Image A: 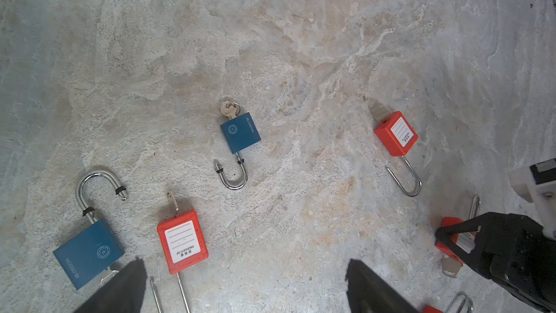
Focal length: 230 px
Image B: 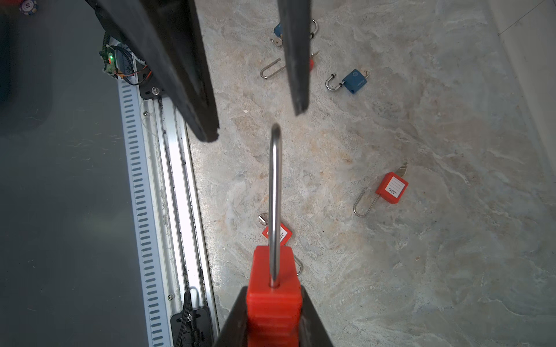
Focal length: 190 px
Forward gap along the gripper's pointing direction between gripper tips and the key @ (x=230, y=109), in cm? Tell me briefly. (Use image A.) 19.6cm along the approach axis.
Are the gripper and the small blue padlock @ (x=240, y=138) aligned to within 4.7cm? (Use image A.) yep
